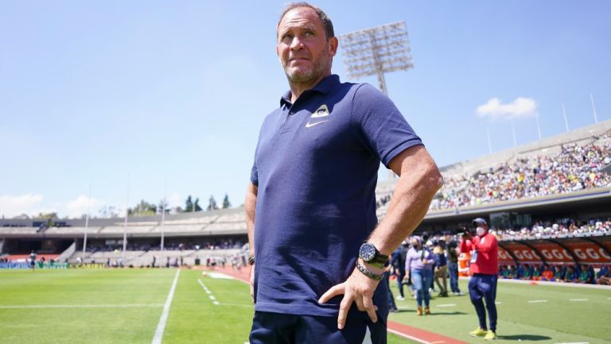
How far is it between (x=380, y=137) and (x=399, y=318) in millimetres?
9647

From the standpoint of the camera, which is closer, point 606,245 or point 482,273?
point 482,273

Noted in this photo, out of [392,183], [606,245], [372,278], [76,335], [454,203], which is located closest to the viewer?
[372,278]

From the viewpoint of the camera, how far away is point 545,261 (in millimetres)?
18828

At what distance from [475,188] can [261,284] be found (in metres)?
43.0

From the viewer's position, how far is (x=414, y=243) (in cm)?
1170

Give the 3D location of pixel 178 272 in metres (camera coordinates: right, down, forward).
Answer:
(-12.07, 9.61, 39.97)

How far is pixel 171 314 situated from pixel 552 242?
1535 cm

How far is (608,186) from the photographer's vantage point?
25.0 m

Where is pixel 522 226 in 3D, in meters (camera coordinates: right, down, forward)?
(17.13, 4.28, 33.22)

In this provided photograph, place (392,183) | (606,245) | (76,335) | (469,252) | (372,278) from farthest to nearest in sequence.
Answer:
(392,183) → (606,245) → (469,252) → (76,335) → (372,278)

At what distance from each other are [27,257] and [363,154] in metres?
89.6

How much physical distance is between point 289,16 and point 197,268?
5793 centimetres

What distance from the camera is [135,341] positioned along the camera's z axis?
7141mm

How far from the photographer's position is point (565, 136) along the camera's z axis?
1697 inches

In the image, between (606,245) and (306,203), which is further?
(606,245)

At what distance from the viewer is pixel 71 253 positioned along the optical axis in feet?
245

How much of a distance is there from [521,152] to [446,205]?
1143cm

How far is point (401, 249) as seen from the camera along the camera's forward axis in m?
15.4

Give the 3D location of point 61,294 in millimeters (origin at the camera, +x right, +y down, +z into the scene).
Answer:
(-9528, 4787, 16422)

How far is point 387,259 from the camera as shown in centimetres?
183

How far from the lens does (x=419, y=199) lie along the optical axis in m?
1.83

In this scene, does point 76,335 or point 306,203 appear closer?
point 306,203
